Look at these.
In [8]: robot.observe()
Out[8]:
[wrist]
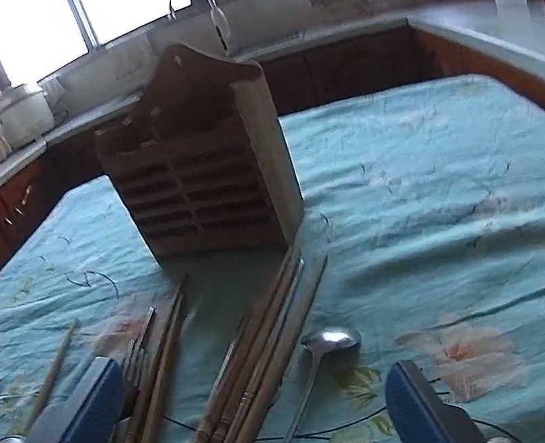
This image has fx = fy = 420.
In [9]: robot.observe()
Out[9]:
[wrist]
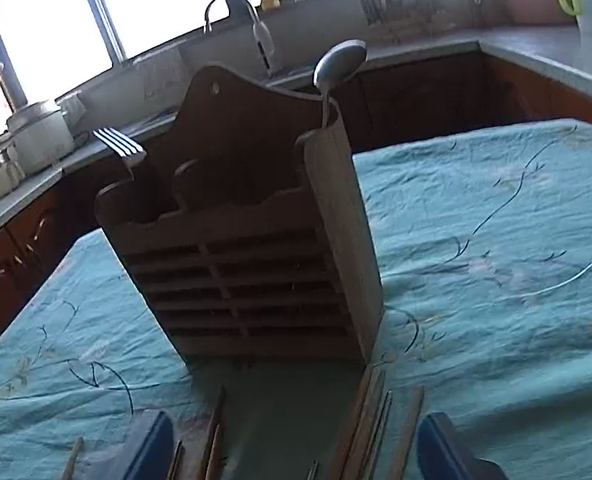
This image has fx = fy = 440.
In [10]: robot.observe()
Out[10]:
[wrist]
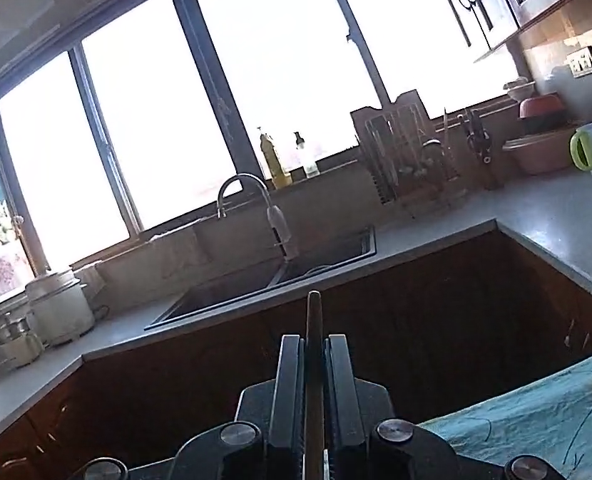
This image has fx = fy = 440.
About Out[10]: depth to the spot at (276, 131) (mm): 1803
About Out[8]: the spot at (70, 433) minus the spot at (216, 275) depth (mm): -270
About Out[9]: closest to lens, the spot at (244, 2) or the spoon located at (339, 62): spoon located at (339, 62)
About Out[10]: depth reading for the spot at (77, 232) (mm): 2140
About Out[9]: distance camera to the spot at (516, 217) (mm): 340
